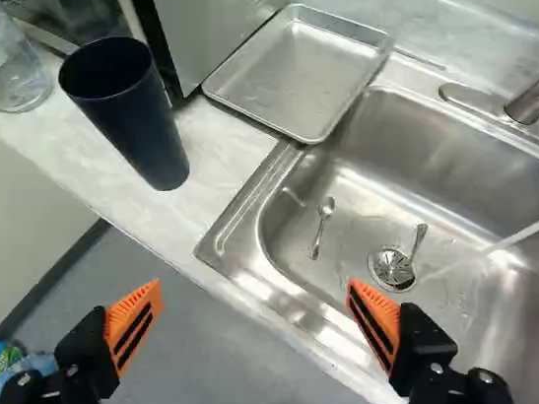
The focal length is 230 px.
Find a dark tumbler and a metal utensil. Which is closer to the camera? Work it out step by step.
Dark tumbler: at (128, 106), depth: about 21.2 cm
Metal utensil: at (416, 243), depth: about 53.8 cm
Compare the depths: 21.2 < 53.8
Answer: dark tumbler
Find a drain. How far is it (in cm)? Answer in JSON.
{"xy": [391, 271], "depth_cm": 52.3}
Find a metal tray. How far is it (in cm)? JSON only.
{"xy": [299, 73], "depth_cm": 44.0}
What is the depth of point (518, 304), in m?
0.46
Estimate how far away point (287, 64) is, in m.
0.45
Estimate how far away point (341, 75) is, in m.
0.43
